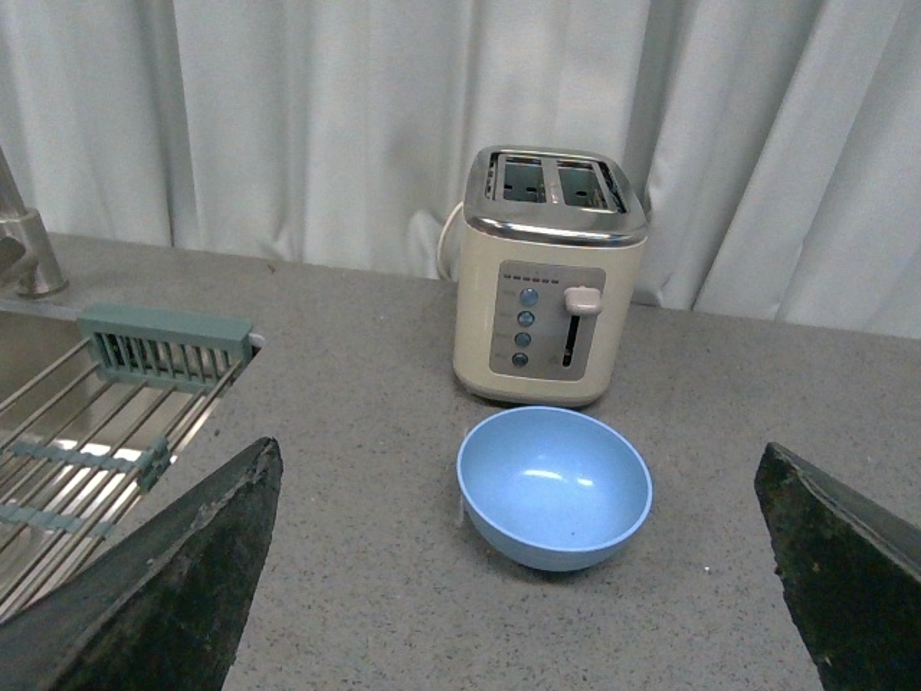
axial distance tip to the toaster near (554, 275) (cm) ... 34.3
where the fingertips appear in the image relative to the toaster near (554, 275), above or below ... below
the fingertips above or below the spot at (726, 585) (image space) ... above
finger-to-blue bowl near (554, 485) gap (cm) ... 37.1
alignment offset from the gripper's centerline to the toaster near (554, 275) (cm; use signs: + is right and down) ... (6.5, 10.6)
